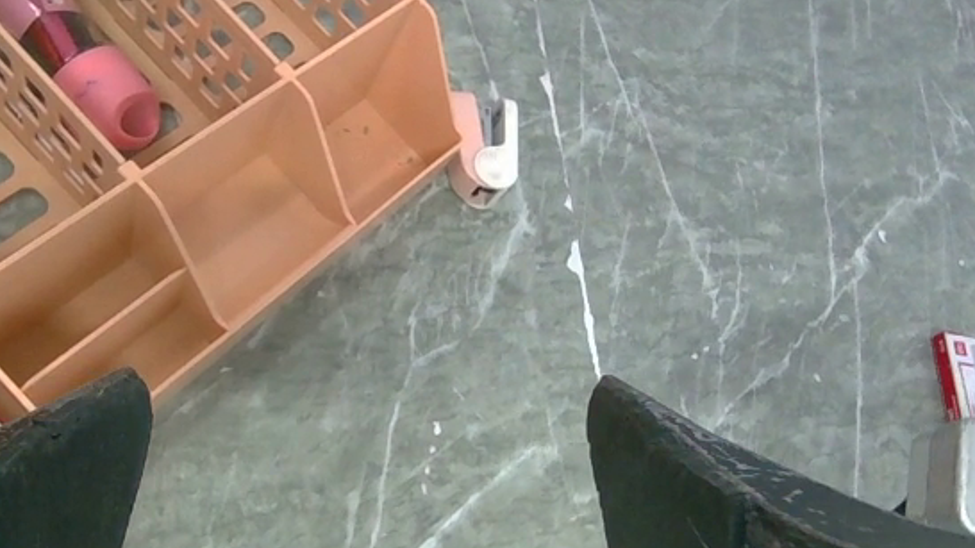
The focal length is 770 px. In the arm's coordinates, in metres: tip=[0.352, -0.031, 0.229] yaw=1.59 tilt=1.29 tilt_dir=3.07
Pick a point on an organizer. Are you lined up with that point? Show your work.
Organizer: at (168, 240)
Going straight down, the gripper lands at: (219, 510)
Gap right in the picture ~ -0.038 m
Gap up in the picture ~ 0.094 m
Picture right, in the arm's axes = (cos(yaw), sin(yaw)) = (cos(1.59), sin(1.59)) = (-0.019, 1.000)
Picture up, in the arm's axes = (-sin(yaw), cos(yaw)) = (-1.000, -0.019)
Move = gap right * picture right + gap up * picture up = -0.038 * (-0.019, 1.000) + 0.094 * (-1.000, -0.019) = (-0.093, -0.040) m
New position = tip + move = (0.352, -0.031) + (-0.093, -0.040) = (0.259, -0.071) m
Distance to move = sqrt((-0.093)**2 + (-0.040)**2) = 0.101 m
Lined up (within 0.02 m)? 0.101 >= 0.02, so no
